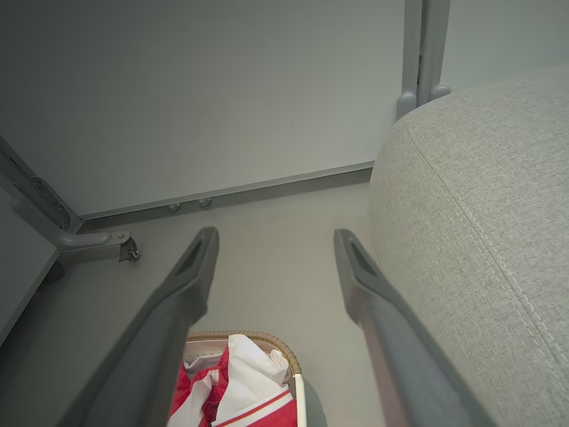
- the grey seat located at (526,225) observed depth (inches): 8
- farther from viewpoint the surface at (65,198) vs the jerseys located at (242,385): surface at (65,198)
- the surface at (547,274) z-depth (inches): 7
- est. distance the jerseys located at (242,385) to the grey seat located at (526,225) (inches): 12
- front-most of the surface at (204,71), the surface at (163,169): surface at (204,71)
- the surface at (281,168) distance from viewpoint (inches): 28
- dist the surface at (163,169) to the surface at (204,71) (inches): 11
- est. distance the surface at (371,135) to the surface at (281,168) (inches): 9
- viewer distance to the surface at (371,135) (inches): 26
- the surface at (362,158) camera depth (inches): 27
